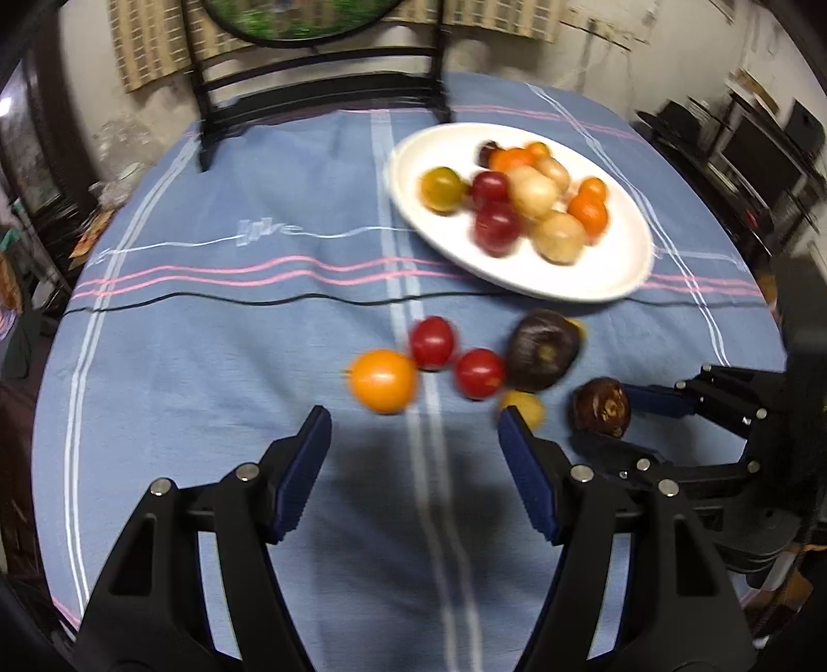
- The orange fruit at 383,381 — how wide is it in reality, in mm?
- 38 mm
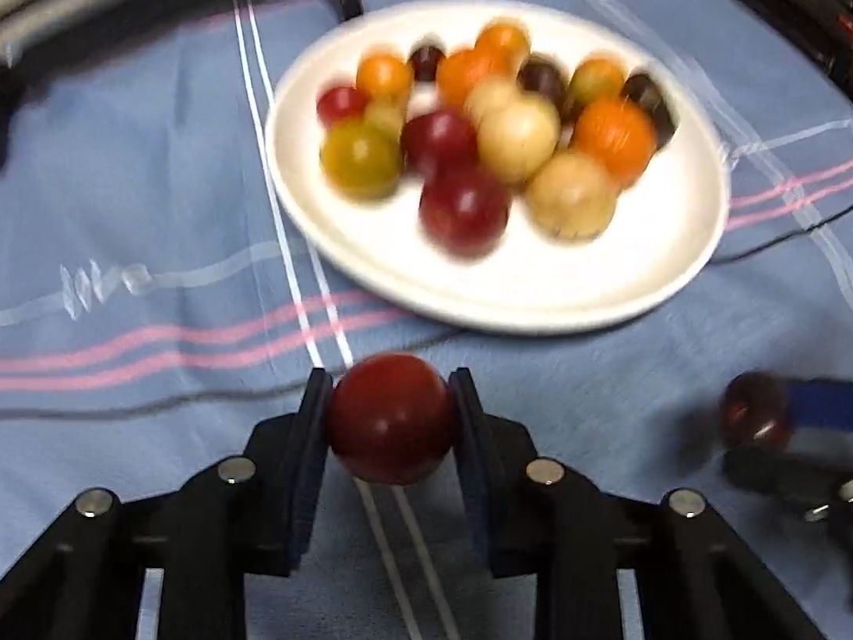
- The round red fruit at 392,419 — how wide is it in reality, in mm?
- 31 mm
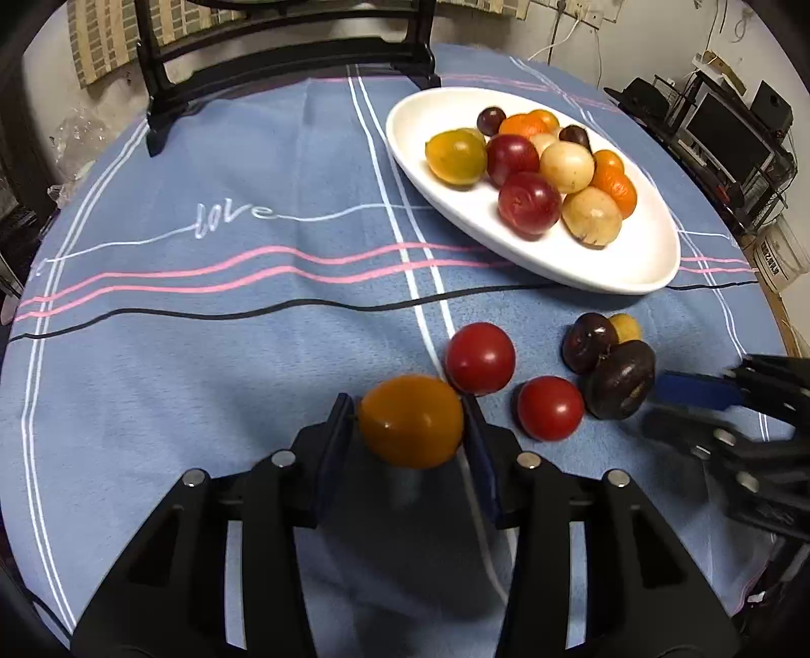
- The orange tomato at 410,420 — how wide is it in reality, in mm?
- 38 mm
